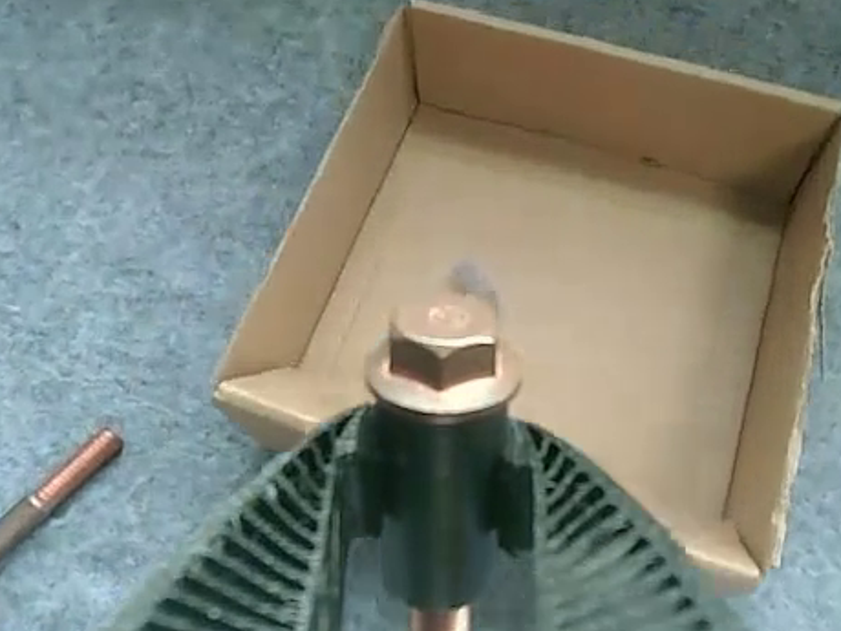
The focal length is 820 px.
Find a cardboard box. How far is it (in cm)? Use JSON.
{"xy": [638, 198], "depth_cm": 30.8}
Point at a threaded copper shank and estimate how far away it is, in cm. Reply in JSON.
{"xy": [97, 450], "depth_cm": 26.6}
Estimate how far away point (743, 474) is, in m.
0.252
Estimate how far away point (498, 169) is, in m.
0.314
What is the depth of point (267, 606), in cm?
8.5
